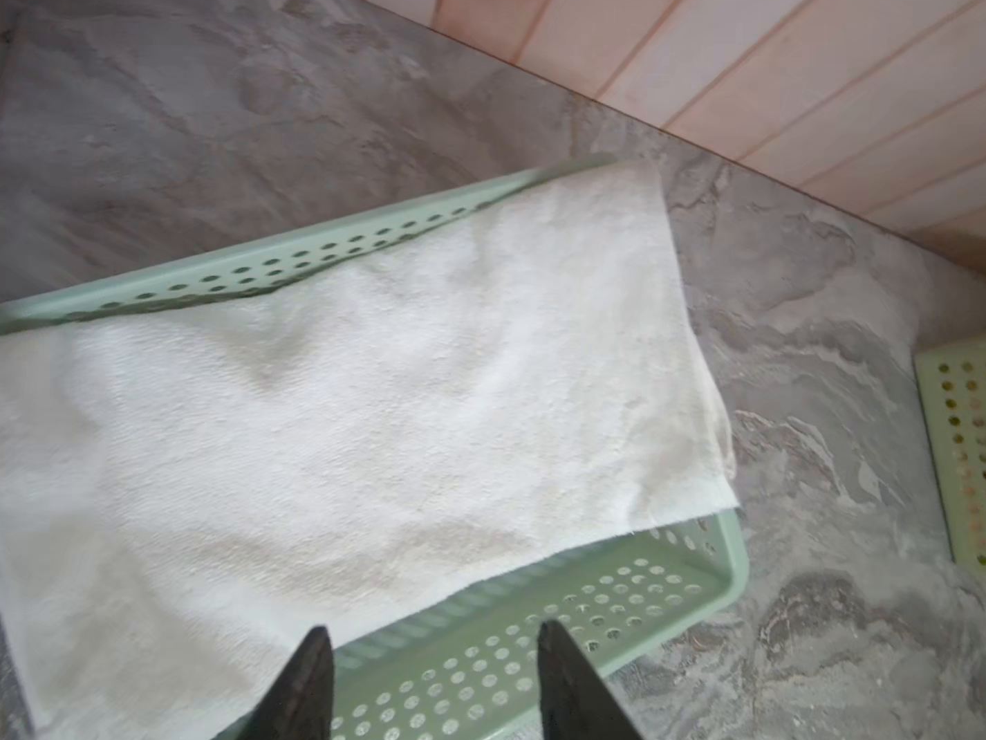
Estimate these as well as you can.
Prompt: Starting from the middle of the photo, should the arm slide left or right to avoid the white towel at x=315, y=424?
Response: right

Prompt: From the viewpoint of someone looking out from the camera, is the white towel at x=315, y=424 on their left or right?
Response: left

